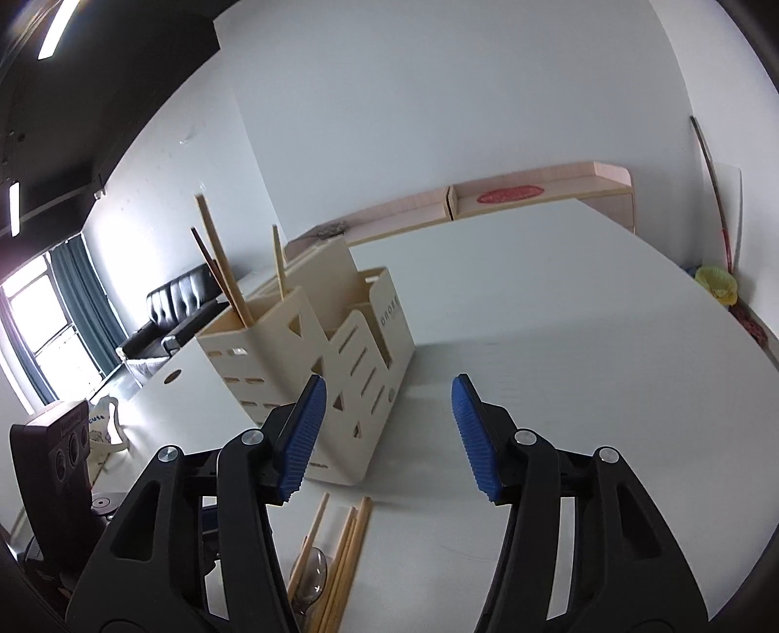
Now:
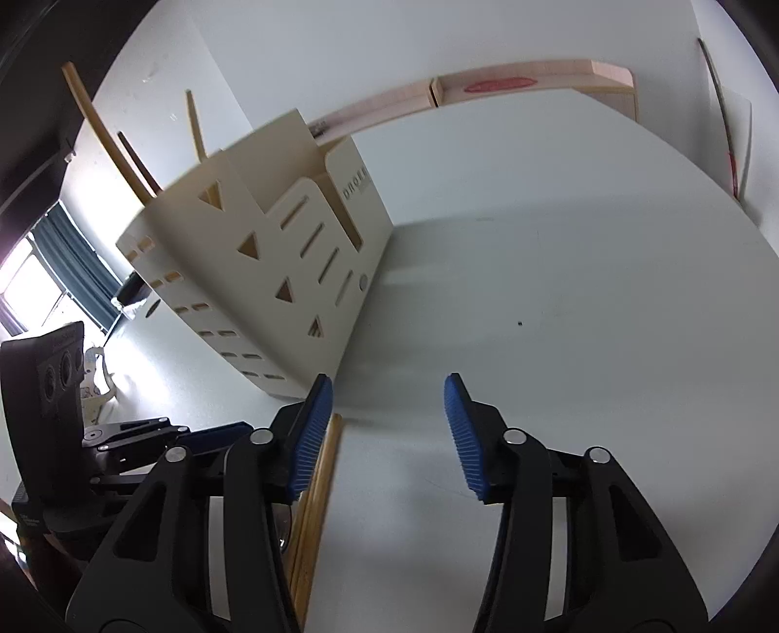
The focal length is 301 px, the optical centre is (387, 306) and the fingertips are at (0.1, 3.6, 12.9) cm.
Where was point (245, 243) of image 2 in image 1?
[315, 364]
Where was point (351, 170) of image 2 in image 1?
[387, 301]
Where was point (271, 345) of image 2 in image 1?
[326, 441]
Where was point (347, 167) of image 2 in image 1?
[385, 298]
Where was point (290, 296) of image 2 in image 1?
[342, 406]
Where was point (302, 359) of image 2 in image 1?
[346, 454]
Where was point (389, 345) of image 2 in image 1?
[412, 445]
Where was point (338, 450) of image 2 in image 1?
[367, 526]
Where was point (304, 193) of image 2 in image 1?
[355, 323]
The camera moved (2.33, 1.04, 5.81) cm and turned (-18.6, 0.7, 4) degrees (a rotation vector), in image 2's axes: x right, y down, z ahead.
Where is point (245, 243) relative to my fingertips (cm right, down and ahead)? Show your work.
Same point in image 1: (315, 364)
Lens distortion: too large to triangulate
Depth ≈ 14.0 cm
Right of the camera ≈ -7.4 cm
Down from the camera ≈ -3.3 cm
Offset = (right, down, depth) - fingertips = (-7.4, -3.3, 14.0) - (0.1, 3.6, 12.9) = (-7.5, -6.9, 1.1) cm
Between the fingers? no
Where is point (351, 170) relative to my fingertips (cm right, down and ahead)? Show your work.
Same point in image 1: (387, 301)
Lens distortion: too large to triangulate
Depth ≈ 24.1 cm
Right of the camera ≈ -3.1 cm
Down from the camera ≈ -11.8 cm
Offset = (right, down, depth) - fingertips = (-3.1, -11.8, 24.1) - (0.1, 3.6, 12.9) = (-3.2, -15.4, 11.2) cm
Between the fingers? no
